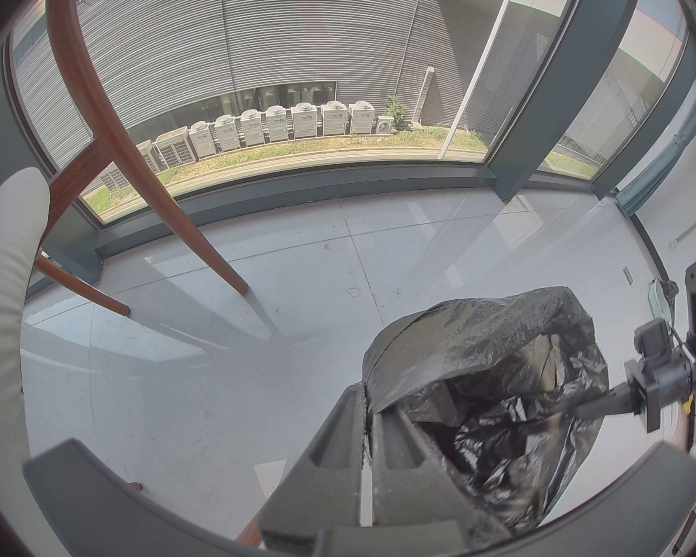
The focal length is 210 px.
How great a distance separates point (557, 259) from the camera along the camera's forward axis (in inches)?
24.07

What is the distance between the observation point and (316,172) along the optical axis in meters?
0.577

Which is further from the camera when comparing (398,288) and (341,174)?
(341,174)

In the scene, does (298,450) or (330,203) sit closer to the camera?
(298,450)

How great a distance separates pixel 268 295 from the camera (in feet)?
1.518

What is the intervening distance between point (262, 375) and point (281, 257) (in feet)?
0.878

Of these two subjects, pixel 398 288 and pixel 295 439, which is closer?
pixel 295 439

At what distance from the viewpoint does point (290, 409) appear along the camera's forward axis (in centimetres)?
36.5

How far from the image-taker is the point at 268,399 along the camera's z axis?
0.369 metres

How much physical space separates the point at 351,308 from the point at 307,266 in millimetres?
144

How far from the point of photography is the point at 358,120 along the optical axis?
0.489m

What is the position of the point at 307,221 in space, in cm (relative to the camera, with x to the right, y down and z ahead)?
(-10.9, -15.2, 56.2)

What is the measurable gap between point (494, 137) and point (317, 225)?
0.740 m

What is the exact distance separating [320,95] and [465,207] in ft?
1.863

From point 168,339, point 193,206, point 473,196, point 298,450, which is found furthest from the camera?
point 473,196

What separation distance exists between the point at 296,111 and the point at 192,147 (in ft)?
0.896

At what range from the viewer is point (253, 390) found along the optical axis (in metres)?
0.373

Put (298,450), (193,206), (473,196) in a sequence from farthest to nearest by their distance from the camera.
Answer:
(473,196), (193,206), (298,450)

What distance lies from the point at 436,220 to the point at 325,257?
36.1 cm

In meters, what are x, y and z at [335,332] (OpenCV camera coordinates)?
(-0.026, 0.112, 0.441)

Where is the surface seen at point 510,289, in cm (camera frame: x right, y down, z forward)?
(47.6, 3.2, 52.8)

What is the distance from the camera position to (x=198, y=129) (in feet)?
1.252

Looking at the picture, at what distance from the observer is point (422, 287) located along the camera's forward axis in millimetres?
504
